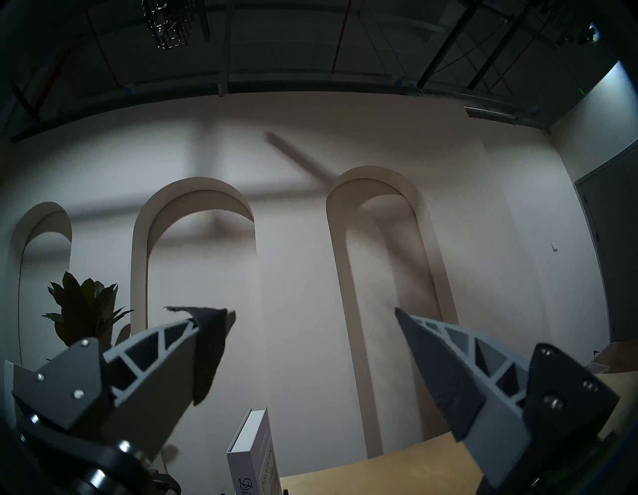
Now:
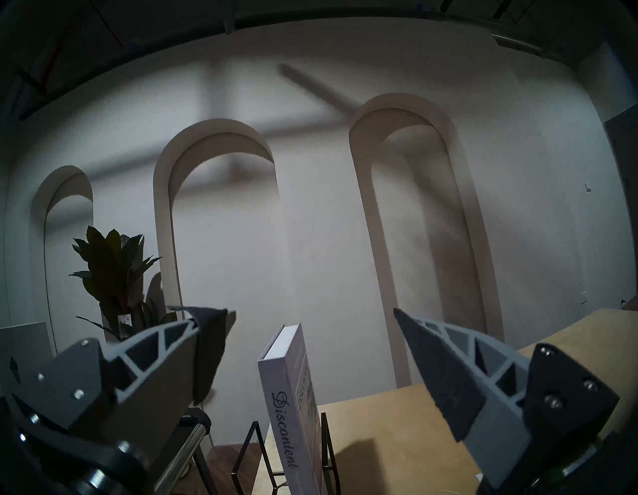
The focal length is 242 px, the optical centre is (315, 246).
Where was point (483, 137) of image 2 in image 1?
[450, 206]
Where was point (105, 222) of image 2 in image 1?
[82, 267]
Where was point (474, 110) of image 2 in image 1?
[441, 182]
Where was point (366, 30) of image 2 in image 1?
[348, 105]
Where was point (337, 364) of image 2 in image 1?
[306, 429]
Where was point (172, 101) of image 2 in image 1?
[161, 155]
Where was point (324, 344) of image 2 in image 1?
[293, 409]
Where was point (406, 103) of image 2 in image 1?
[379, 174]
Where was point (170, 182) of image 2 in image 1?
[150, 232]
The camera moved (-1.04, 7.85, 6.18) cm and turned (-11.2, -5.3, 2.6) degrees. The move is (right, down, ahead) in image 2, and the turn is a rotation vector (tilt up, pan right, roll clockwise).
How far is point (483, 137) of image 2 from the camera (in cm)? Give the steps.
Match in image 1: (450, 206)
Lens distortion: too large to triangulate
Estimated depth ~ 156.2 cm
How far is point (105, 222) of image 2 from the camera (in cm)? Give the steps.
Match in image 1: (82, 267)
Lens distortion: too large to triangulate
Estimated depth ~ 141.3 cm
